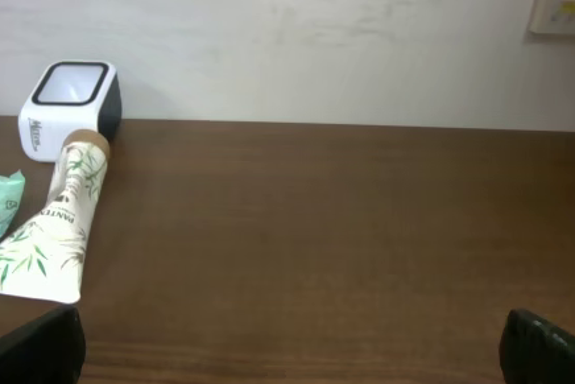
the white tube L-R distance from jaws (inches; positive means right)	-7.5
